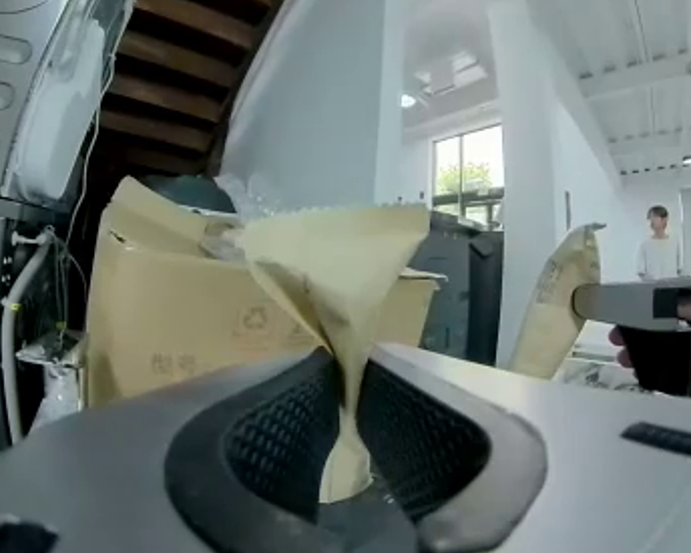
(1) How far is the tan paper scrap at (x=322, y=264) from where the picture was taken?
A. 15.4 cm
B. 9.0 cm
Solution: B. 9.0 cm
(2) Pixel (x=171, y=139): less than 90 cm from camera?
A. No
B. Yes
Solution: A. No
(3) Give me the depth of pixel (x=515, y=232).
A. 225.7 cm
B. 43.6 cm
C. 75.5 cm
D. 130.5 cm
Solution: D. 130.5 cm
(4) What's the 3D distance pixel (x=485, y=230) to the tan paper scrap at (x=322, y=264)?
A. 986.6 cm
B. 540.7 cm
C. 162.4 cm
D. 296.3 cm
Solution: C. 162.4 cm
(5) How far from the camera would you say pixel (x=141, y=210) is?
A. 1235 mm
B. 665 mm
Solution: B. 665 mm
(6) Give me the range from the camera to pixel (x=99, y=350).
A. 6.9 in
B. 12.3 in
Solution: B. 12.3 in
